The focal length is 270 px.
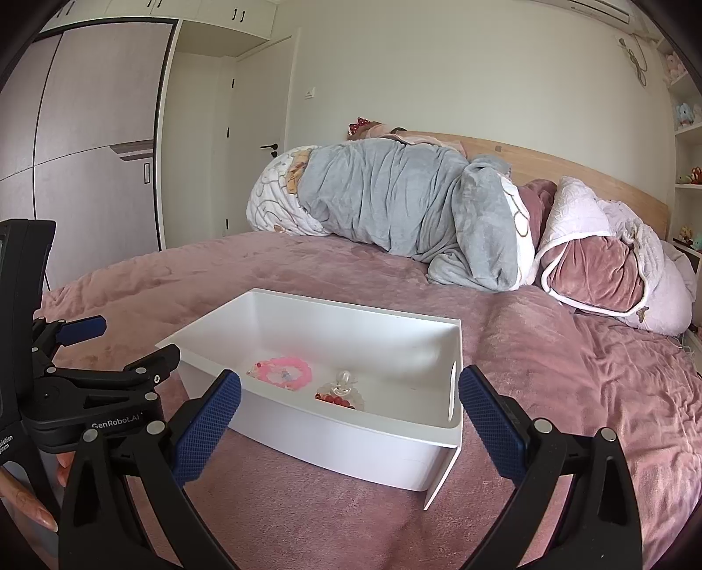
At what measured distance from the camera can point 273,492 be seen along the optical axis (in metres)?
0.179

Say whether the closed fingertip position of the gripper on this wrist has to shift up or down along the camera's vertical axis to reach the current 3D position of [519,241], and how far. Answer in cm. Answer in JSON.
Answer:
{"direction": "up", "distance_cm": 15.7}

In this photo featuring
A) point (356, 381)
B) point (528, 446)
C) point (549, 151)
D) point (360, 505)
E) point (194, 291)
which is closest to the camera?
point (528, 446)

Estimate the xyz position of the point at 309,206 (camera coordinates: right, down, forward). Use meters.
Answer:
(-0.152, -0.308, 0.940)

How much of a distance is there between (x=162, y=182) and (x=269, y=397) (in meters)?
2.455

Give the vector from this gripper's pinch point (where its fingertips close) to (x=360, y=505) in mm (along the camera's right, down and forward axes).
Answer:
(7, 146, 46)

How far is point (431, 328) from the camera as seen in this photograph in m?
0.297

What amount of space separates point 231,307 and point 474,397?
321mm

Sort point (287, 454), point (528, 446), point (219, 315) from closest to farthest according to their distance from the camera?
point (528, 446) → point (287, 454) → point (219, 315)

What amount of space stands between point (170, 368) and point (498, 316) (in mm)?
516

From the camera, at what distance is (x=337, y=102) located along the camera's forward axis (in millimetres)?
1449

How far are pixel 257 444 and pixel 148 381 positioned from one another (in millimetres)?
162

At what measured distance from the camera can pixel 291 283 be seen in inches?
25.32

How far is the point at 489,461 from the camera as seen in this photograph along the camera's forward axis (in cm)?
19.6

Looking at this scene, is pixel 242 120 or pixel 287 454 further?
pixel 242 120

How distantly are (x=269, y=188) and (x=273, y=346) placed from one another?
77.5 centimetres

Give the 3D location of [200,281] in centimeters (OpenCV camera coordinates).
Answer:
(-35.8, -2.3, 57.2)

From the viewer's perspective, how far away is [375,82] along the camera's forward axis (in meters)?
1.270

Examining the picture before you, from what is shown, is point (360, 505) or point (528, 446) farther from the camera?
point (360, 505)

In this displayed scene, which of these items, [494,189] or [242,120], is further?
[242,120]

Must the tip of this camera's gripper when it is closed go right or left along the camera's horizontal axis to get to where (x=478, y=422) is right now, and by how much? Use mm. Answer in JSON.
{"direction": "right", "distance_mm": 48}

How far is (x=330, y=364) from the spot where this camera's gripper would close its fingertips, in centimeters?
24.4

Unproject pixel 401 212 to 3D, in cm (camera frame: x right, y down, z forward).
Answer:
(16.4, -25.4, 83.7)

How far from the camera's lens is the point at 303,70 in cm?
148.8

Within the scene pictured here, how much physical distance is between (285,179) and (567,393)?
3.389ft

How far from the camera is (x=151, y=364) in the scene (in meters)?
0.127

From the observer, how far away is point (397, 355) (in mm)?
323
